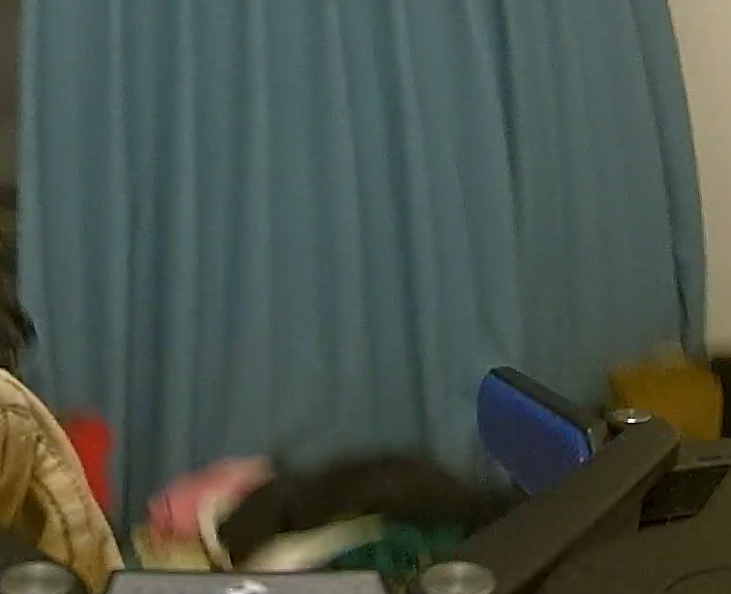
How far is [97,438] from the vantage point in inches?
46.28

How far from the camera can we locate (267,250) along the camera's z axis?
160.5 cm

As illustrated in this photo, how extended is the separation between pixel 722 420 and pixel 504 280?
635mm

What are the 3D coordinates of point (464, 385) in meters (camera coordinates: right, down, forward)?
(0.225, 0.201, 1.615)

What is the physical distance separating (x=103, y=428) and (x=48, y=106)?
81.0 cm

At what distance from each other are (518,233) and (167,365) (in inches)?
33.88

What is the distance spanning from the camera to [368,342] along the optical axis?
1619 millimetres

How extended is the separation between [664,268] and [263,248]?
3.313 ft

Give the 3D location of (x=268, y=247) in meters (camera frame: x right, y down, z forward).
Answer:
(-0.217, -0.112, 1.606)

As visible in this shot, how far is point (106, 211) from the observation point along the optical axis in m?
1.556

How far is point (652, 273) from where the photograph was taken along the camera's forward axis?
173.1 centimetres

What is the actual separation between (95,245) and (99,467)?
1.907 feet

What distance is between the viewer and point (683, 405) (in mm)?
1475

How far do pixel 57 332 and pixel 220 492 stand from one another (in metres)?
0.550

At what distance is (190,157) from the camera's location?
5.188 feet

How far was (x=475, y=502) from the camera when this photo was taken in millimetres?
1220

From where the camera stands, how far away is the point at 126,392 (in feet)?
5.094

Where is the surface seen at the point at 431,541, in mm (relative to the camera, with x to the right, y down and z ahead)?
(122, 420, 1188)
